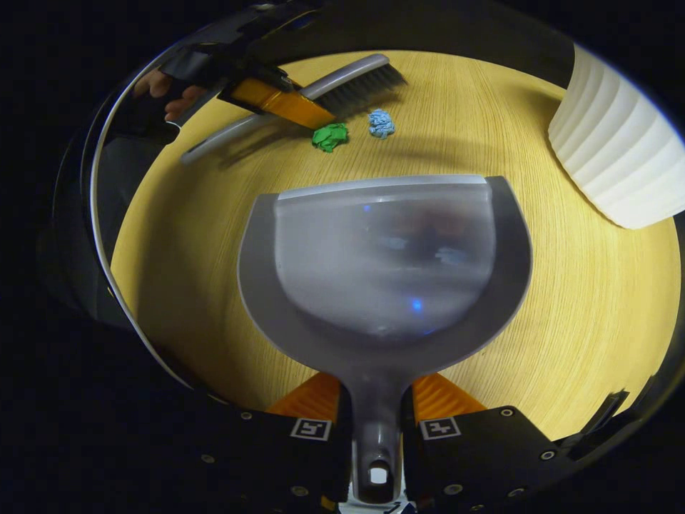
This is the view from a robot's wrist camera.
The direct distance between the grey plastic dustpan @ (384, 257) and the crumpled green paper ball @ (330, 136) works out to 0.13 m.
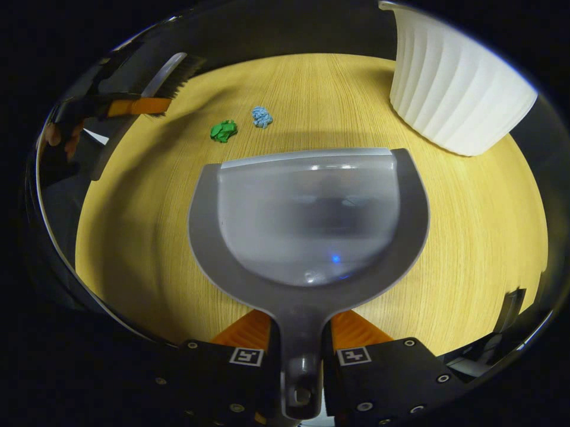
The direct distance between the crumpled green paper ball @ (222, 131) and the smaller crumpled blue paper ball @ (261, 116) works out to 0.05 m.
